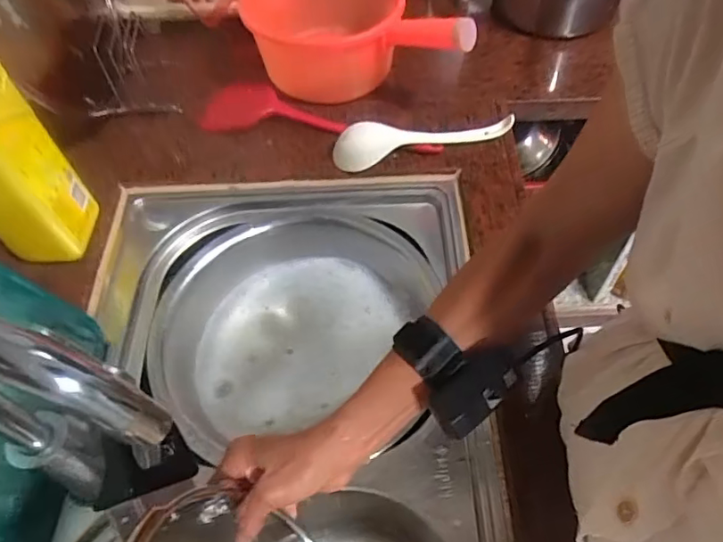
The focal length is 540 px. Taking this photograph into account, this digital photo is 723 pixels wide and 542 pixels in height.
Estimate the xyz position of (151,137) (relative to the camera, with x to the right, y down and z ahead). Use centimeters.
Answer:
(-26.7, -17.0, 71.3)

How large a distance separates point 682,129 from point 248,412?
0.522 m

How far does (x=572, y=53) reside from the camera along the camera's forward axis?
80.1 cm

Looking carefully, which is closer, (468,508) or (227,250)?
(468,508)

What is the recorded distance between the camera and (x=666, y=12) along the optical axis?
235 mm

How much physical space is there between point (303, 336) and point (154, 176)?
11.31 inches

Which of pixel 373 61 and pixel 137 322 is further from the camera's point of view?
pixel 373 61

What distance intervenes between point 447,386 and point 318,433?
0.099 metres

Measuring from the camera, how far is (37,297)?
521 mm

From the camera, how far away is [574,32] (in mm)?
828

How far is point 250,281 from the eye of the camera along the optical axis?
71.4cm

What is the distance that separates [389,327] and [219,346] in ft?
0.676

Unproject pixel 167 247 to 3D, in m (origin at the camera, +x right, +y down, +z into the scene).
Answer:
(-0.232, -0.028, 0.667)

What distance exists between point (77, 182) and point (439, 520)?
1.711 ft

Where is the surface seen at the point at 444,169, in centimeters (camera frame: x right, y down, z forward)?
(10.8, -13.1, 69.9)

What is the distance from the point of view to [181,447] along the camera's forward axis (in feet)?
1.184

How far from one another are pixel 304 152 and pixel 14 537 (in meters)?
0.491

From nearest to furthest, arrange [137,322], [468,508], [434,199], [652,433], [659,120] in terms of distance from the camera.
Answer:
1. [659,120]
2. [652,433]
3. [468,508]
4. [137,322]
5. [434,199]

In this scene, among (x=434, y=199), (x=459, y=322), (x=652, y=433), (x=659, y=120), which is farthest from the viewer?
(x=434, y=199)

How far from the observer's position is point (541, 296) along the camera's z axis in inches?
16.18

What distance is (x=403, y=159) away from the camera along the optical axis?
69.6cm

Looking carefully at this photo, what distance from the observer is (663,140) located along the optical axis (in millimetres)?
248

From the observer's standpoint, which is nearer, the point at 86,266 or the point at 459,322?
the point at 459,322
